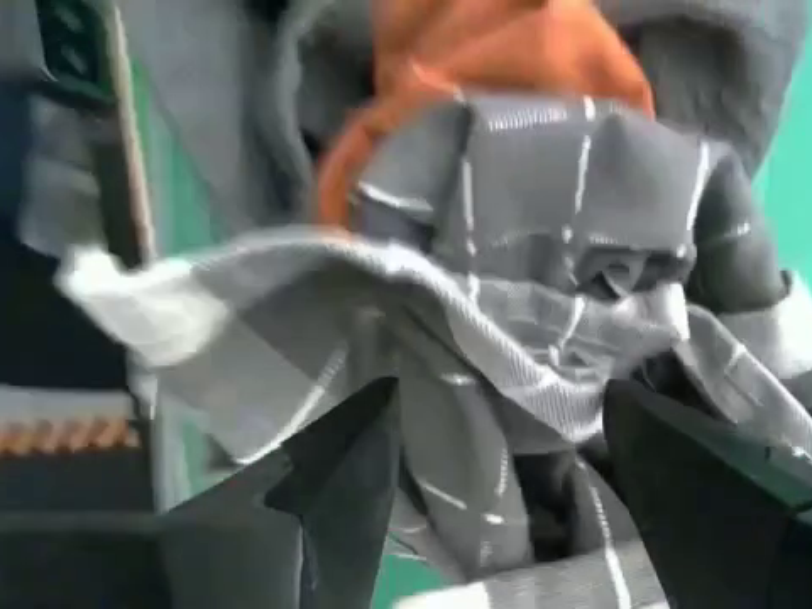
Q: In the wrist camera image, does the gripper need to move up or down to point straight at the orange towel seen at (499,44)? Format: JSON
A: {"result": "up"}
